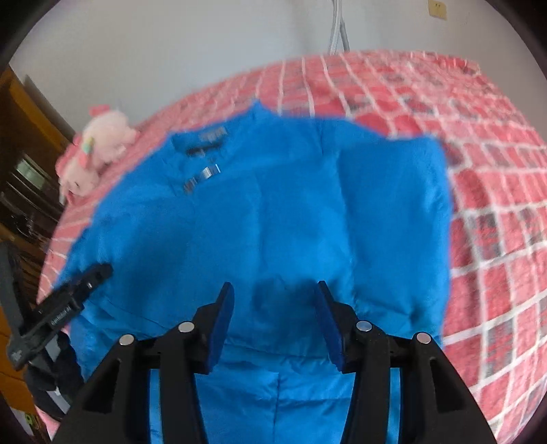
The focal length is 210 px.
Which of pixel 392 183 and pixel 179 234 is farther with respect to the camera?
pixel 179 234

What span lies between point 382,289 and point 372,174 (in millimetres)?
79

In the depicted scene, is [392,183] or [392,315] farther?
[392,183]

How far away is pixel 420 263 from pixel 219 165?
0.219 metres

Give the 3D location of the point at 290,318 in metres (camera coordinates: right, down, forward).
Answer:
(0.010, 0.052, 0.120)

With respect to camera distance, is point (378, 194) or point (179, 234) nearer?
point (378, 194)

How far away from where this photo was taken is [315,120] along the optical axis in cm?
20.9

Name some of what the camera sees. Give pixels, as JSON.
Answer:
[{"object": "wooden cabinet", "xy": [21, 170]}]

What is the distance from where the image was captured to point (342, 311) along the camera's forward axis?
86 millimetres

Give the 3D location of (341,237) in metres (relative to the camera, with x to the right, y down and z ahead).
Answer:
(0.044, 0.003, 0.131)

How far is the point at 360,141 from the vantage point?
170 mm

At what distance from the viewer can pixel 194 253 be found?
0.168m

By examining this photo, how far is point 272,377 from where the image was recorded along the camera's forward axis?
10.6 cm

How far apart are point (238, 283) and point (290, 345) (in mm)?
55

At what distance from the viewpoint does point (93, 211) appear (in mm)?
350

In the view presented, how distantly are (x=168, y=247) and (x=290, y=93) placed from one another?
29.1cm

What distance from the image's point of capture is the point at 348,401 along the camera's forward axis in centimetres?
8.8

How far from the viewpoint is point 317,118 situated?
8.26 inches
